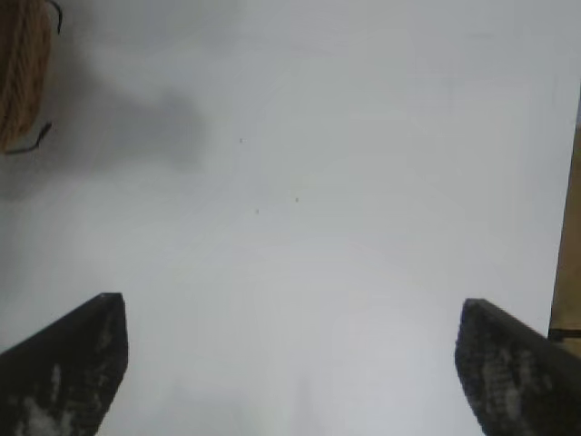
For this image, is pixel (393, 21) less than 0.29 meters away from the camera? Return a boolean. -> false
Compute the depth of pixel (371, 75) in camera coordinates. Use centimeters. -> approximately 44 centimeters
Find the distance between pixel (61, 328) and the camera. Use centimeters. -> approximately 10 centimeters
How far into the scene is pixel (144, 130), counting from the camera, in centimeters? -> approximately 42 centimeters
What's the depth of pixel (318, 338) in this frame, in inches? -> approximately 16 inches
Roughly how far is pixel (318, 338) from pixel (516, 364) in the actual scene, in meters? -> approximately 0.32 meters
